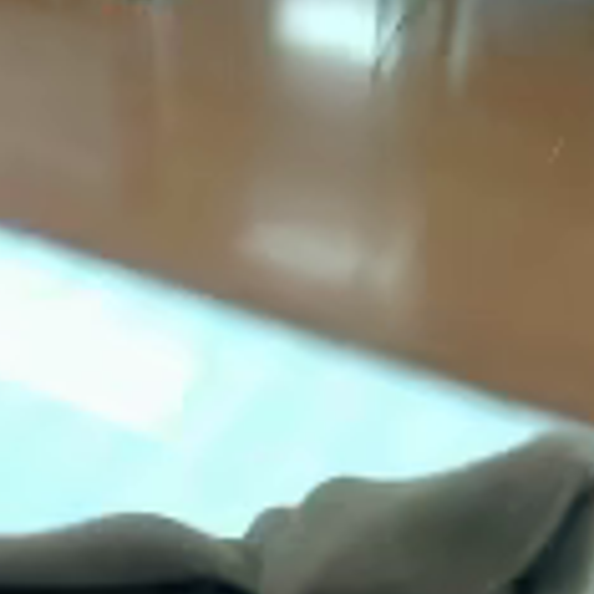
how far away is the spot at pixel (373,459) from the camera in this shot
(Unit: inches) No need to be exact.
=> 34 in
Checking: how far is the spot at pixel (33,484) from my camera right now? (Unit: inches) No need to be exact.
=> 33 in
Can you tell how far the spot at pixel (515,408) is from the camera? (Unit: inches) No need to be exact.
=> 36 in
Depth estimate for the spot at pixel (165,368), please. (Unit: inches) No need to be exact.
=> 37 in
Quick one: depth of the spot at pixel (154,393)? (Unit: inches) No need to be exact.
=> 36 in
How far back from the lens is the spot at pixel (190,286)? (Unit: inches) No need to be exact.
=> 39 in
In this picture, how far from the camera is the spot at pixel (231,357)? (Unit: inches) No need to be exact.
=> 37 in
